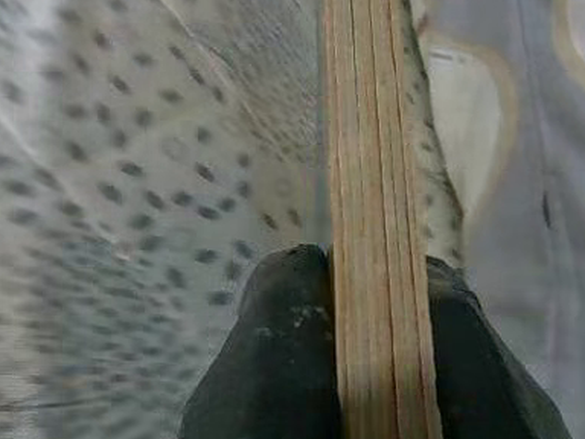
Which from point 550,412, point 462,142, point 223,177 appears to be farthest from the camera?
point 462,142

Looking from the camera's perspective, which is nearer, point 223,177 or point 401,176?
point 401,176

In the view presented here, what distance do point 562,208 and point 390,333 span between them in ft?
0.740

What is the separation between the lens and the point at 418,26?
0.386 meters

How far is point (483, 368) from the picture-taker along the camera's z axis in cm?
6.8

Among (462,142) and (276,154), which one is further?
(462,142)

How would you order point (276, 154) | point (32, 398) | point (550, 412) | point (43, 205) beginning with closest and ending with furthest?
point (550, 412)
point (32, 398)
point (43, 205)
point (276, 154)

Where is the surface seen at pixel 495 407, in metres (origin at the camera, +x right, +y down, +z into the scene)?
(0.021, 0.020, 0.063)

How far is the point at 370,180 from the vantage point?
0.252ft

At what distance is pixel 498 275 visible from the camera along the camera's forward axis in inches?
11.06

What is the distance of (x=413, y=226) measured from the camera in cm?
7.2

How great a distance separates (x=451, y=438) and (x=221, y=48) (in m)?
0.248

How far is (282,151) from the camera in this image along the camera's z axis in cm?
28.0

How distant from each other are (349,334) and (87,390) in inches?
5.39

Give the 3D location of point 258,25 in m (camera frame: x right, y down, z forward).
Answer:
(-0.017, -0.096, 0.310)

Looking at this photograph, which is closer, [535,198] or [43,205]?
[43,205]

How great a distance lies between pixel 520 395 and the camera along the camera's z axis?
0.066 m

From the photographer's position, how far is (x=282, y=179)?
0.271 meters

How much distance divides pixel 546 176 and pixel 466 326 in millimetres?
222

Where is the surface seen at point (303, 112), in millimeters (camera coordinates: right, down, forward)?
(6, -52, 304)

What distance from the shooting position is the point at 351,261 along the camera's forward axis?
0.069 metres

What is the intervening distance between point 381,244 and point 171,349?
14.5cm
